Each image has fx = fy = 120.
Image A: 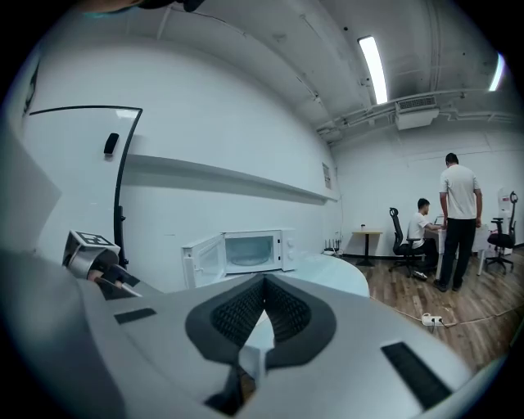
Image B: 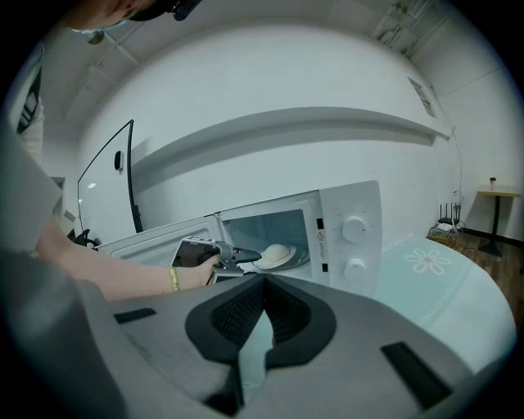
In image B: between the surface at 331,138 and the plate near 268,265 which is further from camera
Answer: surface at 331,138
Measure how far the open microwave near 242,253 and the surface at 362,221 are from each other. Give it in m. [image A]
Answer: 2.95
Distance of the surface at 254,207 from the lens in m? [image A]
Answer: 1.30
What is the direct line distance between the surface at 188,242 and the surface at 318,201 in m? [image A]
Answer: 2.32
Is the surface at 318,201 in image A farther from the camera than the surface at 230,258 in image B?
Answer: Yep
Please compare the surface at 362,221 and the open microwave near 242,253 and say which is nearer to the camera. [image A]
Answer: open microwave near 242,253
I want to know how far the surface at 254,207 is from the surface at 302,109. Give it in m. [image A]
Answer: 2.28
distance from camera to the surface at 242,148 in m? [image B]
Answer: 0.74
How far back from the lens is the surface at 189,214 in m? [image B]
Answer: 0.78
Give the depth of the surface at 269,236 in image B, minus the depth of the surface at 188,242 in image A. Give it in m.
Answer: -0.21
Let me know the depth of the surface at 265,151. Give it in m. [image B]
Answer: 0.74
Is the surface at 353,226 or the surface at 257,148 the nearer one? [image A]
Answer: surface at 257,148
